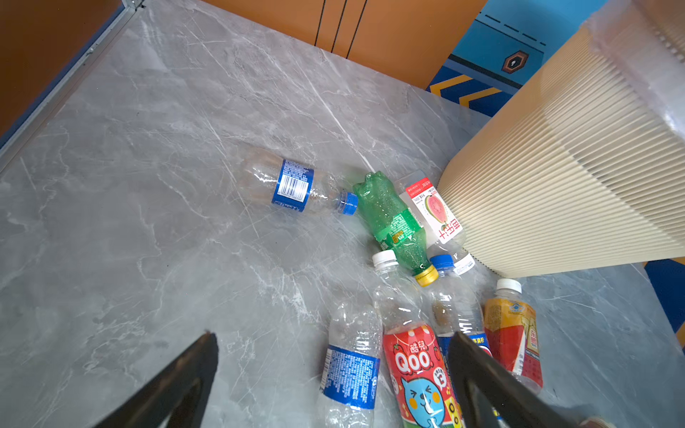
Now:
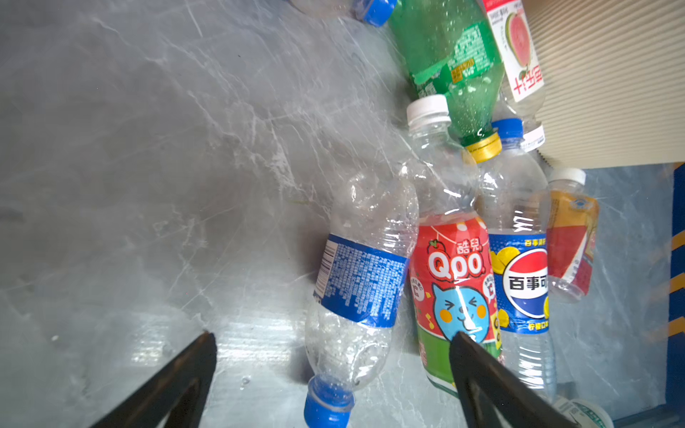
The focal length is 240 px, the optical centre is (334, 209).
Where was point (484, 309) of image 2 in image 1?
[438, 395]
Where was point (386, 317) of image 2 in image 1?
[364, 400]
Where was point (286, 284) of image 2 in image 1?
[302, 384]
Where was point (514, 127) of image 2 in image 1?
[445, 260]
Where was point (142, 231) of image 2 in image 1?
[221, 349]
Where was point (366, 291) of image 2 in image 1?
[349, 381]
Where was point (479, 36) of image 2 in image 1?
[403, 219]
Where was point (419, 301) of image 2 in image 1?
[397, 394]
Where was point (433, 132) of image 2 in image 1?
[390, 270]
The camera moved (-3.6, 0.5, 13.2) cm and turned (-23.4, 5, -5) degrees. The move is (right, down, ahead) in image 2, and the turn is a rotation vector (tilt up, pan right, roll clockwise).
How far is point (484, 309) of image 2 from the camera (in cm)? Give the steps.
Match in image 1: (438, 395)
Lens distortion: small, but non-square pixels can throw off triangulation
Estimated depth: about 16.9 cm
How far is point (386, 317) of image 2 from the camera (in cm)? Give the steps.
Match in image 1: (364, 400)
Lens distortion: small, but non-square pixels can throw off triangulation
Estimated depth: about 14.5 cm
